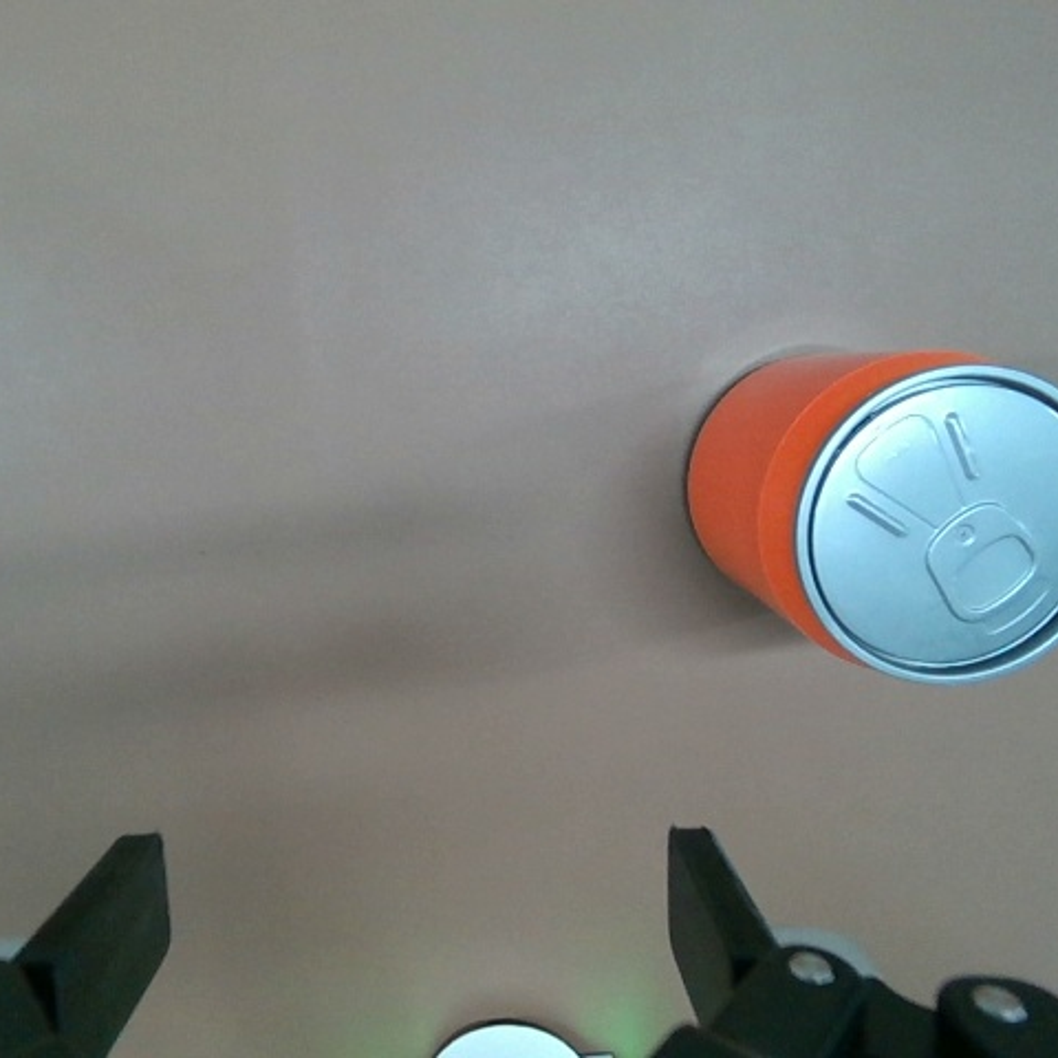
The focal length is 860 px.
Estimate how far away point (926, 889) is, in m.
0.690
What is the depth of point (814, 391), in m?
0.464
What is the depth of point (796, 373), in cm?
52.1
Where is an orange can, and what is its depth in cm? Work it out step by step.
Location: (918, 505)
Edges: (904, 353), (904, 677)
Apparent size = 677 - 353 = 324 px
Physical size ≈ 16.7 cm
Depth = focal length * physical size / apparent size = 860 * 16.7 / 324 = 44.3 cm
